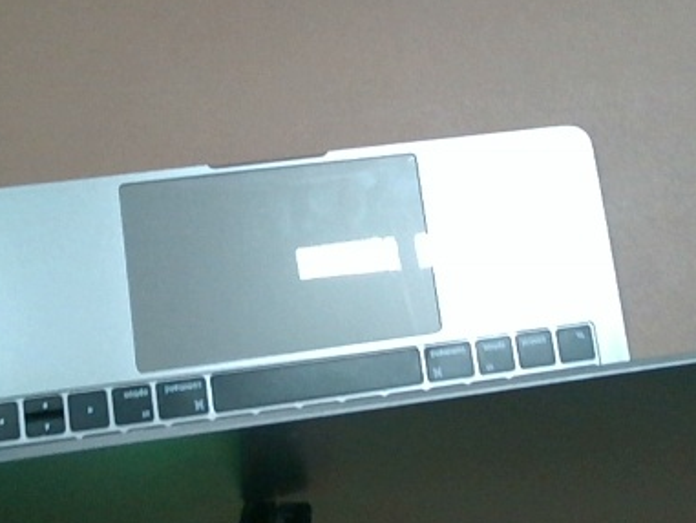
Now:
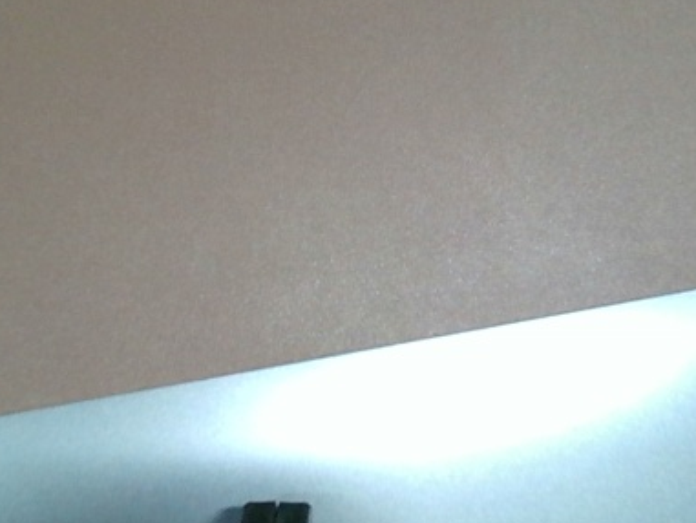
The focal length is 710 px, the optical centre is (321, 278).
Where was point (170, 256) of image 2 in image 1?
[202, 98]
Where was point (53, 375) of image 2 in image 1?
[135, 159]
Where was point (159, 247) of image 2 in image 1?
[196, 93]
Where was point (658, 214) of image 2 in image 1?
[496, 88]
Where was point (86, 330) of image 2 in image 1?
[154, 136]
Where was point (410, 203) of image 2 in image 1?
[342, 74]
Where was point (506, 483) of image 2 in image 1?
[384, 230]
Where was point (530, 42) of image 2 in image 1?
out of view
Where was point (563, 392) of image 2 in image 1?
[423, 184]
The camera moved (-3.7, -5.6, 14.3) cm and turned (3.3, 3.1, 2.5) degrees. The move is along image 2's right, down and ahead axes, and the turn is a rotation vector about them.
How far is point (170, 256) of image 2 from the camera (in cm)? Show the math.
Match in image 1: (202, 98)
Lens distortion: small
With the camera's turn undone = (202, 98) rotated by (-3.3, -3.1, -2.5) degrees = (157, 145)
Disparity in y = 145 - 256 = -111 px
Pixels from centre = 145 - 278 = -133 px
Depth = (focal length · move down - pixels from centre · move ahead) / disparity = (710 · (-5.6) - (-133) · 14.3) / (-111) = (-3976 - (-1901.9)) / (-111) = -2074.1 / (-111) = 18.7 cm
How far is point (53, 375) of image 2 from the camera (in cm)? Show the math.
Match in image 1: (135, 159)
Lens distortion: small
With the camera's turn undone = (135, 159) rotated by (-3.3, -3.1, -2.5) degrees = (91, 208)
Disparity in y = 208 - 375 = -167 px
Pixels from centre = 208 - 278 = -70 px
Depth = (focal length · move down - pixels from centre · move ahead) / disparity = (710 · (-5.6) - (-70) · 14.3) / (-167) = (-3976 - (-1001)) / (-167) = -2975 / (-167) = 17.8 cm
